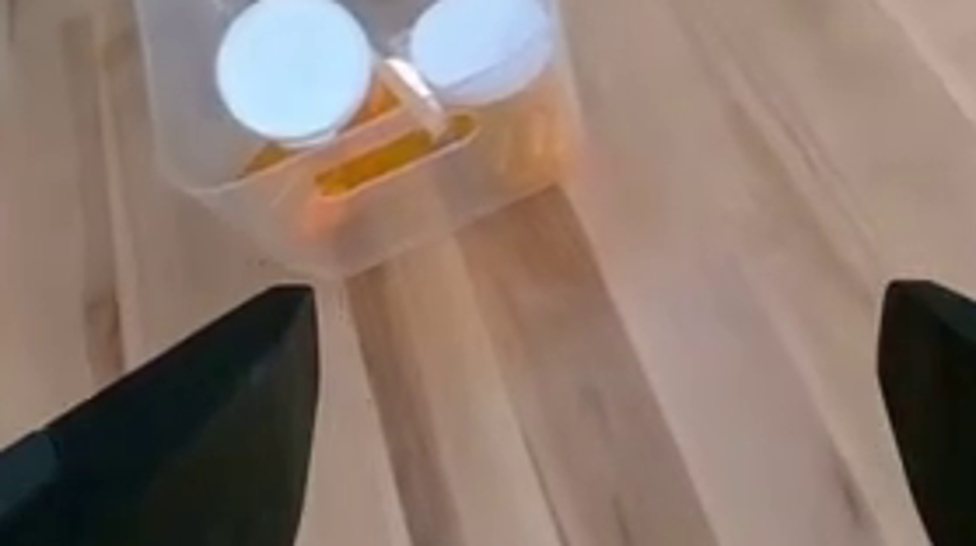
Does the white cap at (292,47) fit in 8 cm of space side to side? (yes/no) yes
